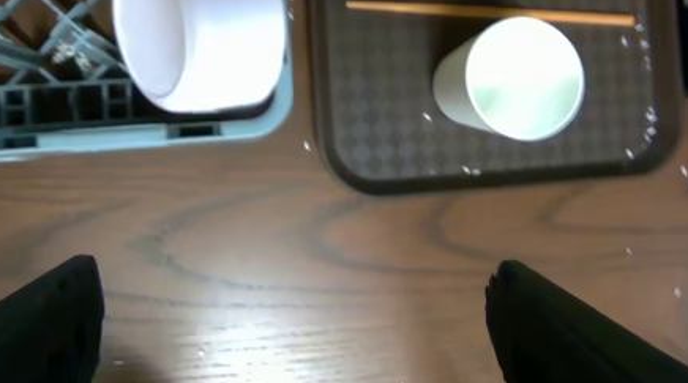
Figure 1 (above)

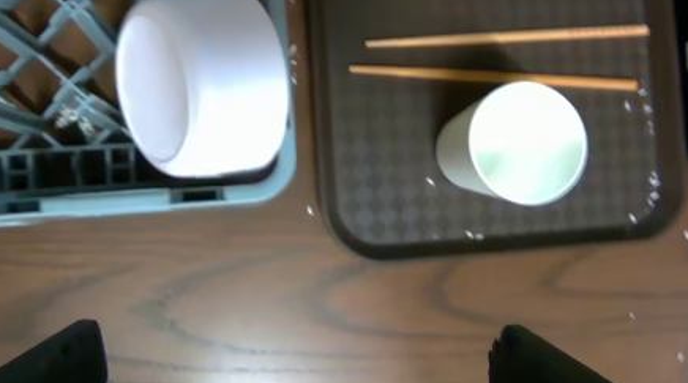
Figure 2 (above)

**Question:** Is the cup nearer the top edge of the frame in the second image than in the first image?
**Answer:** no

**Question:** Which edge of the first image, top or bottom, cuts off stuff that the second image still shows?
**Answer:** top

